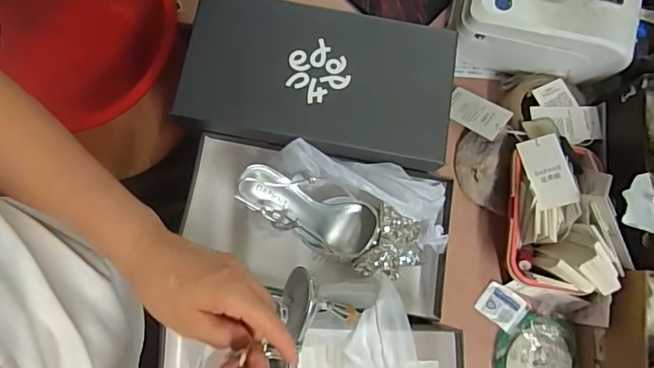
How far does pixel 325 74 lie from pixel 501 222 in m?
0.28

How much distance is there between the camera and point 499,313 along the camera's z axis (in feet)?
1.96

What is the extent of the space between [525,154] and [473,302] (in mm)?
182

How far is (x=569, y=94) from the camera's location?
61.8 centimetres

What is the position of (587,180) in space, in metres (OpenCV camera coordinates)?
(0.287, -0.005, 0.570)

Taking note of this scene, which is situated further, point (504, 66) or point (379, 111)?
point (504, 66)

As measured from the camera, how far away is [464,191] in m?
0.62

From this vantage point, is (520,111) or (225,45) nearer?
(225,45)

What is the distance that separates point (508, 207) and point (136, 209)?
0.41m

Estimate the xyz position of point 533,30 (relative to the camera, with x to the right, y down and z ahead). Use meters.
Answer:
(0.225, -0.169, 0.546)

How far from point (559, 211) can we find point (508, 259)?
0.07 metres

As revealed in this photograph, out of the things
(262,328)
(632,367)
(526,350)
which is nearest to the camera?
(262,328)

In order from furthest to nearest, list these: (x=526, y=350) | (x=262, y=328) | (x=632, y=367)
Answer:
1. (x=526, y=350)
2. (x=632, y=367)
3. (x=262, y=328)

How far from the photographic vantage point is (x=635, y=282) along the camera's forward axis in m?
0.52

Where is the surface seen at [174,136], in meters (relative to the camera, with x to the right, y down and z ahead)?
(-0.222, -0.069, 0.692)

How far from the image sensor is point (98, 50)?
742 millimetres

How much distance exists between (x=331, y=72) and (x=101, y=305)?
0.33 m

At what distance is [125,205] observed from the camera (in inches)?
14.18

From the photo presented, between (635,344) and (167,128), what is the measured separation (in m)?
0.60

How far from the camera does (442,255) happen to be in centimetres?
57.9

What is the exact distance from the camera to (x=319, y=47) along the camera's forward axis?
0.54 m

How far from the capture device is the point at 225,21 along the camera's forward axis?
1.746ft

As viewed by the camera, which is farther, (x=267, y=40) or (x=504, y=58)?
(x=504, y=58)
